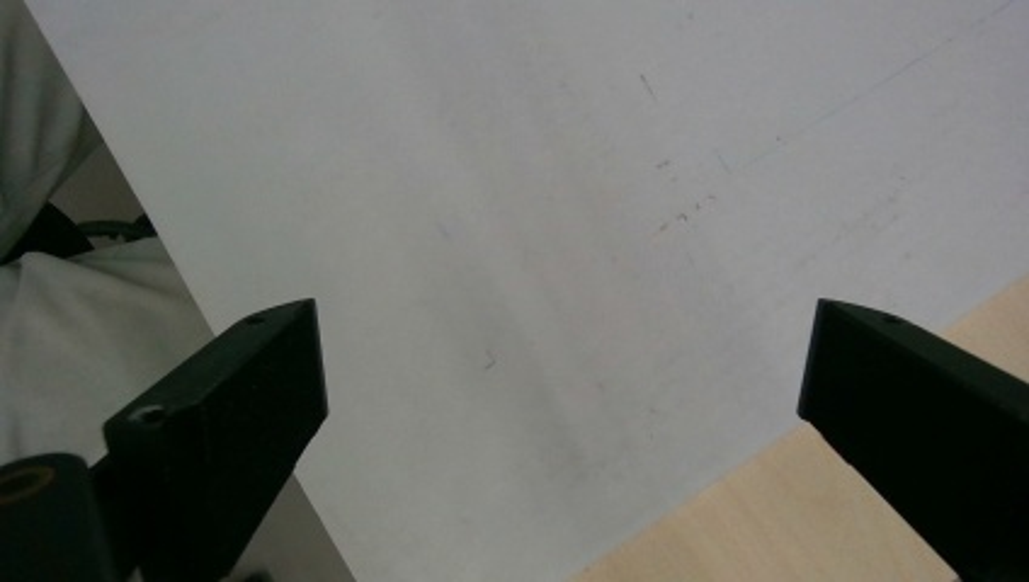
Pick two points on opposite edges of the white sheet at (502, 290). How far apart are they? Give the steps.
Physical size ≈ 39.5 cm
Endpoints: (192, 290), (996, 290)
Size in pixels = 996 − 192 = 804 px
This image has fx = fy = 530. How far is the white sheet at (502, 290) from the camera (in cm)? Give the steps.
Distance from the camera = focal length × physical size ÷ size in pixels = 530 × 39.5 ÷ 804 = 26.0 cm
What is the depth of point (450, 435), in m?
0.24
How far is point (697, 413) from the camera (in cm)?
25.2
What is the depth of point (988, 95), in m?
0.28
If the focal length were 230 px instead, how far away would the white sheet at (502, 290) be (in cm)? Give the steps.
Distance from the camera = focal length × physical size ÷ size in pixels = 230 × 39.5 ÷ 804 = 11.3 cm
